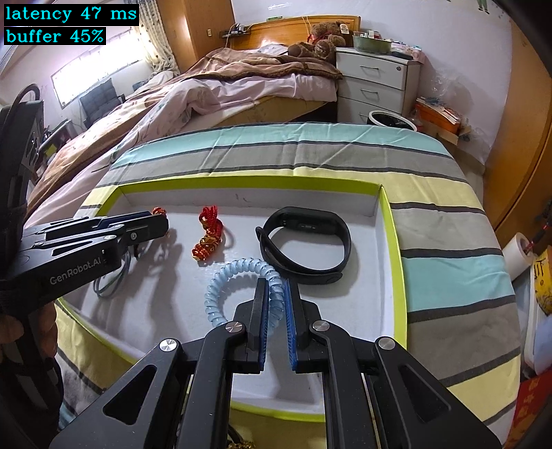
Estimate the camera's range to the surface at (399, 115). 82.4 centimeters
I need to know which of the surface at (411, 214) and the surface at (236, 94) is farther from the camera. the surface at (236, 94)
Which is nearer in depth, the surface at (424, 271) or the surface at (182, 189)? the surface at (424, 271)
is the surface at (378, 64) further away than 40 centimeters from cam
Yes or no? yes
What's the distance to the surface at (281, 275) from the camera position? 13.5 centimeters
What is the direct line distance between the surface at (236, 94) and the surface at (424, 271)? 85.7 centimeters
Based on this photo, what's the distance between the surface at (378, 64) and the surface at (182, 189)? 108.2 centimeters
